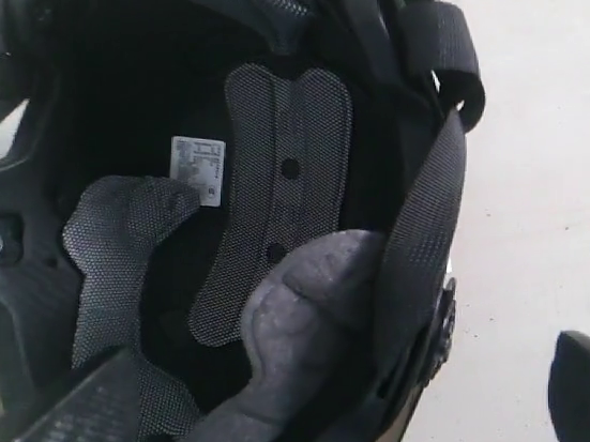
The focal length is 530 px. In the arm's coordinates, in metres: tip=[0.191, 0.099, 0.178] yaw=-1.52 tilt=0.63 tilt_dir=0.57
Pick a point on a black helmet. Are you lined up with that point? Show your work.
Black helmet: at (309, 300)
Where the gripper would land if it went straight down: (394, 368)
Offset right in the picture ≈ -0.027 m
Offset up in the picture ≈ 0.021 m
Picture right, in the arm's axes = (cos(yaw), sin(yaw)) = (cos(-1.52), sin(-1.52)) = (0.051, -0.999)
Picture up, in the arm's axes = (-sin(yaw), cos(yaw)) = (0.999, 0.051)
Move = offset right × picture right + offset up × picture up = -0.027 × (0.051, -0.999) + 0.021 × (0.999, 0.051) = (0.020, 0.028) m
New position = tip + move = (0.191, 0.099) + (0.020, 0.028) = (0.211, 0.127) m
Distance to move = √(0.020² + 0.028²) = 0.034 m
Lined up (within 0.02 m)? 0.034 ≥ 0.02, so no
